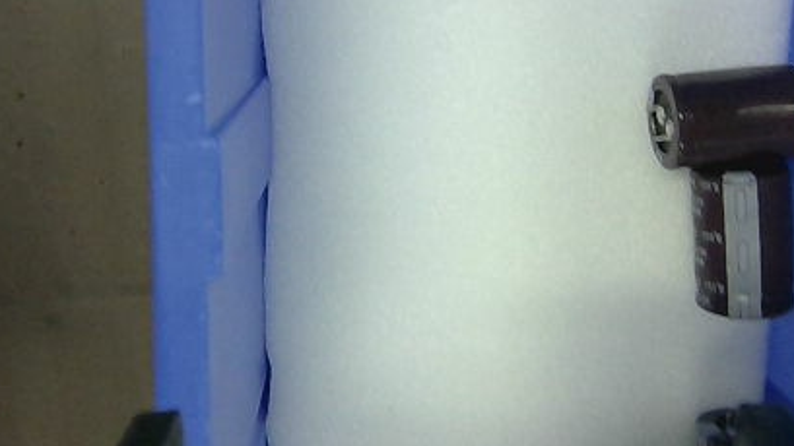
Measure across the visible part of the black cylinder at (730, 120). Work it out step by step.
Real size ≈ 2.8 cm
Edge pixels: (726, 70), (735, 162)
Size in pixels = √((735 − 726)² + (162 − 70)²) = 92 px
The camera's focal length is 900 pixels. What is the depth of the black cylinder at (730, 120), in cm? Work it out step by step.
Distance from the camera = focal length × real size / size in pixels = 900 × 2.8 / 92 = 27.4 cm
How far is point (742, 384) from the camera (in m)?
0.303
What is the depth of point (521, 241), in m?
0.294
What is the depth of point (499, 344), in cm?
30.1
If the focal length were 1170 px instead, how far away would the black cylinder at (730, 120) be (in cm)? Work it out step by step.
Distance from the camera = focal length × real size / size in pixels = 1170 × 2.8 / 92 = 35.6 cm
